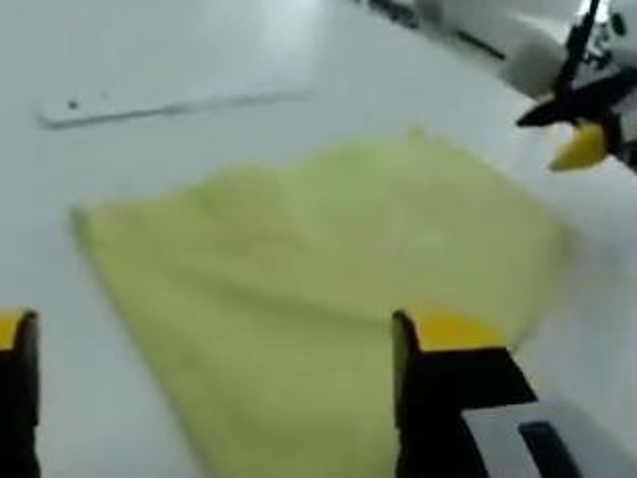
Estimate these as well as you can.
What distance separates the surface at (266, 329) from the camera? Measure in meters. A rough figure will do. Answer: 0.22 m
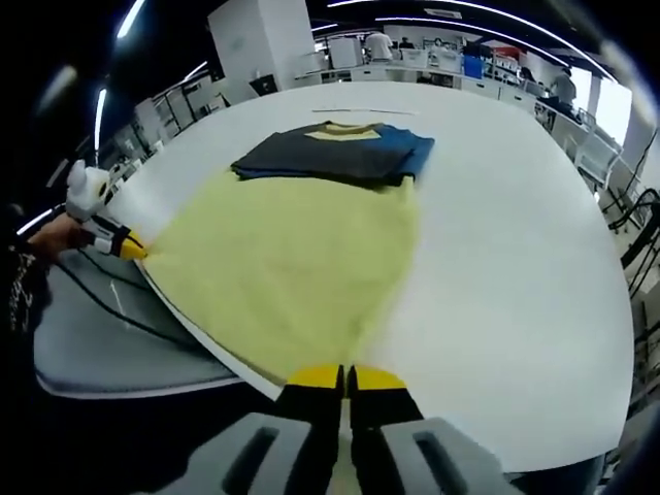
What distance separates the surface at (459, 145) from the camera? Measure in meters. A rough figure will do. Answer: 0.29 m
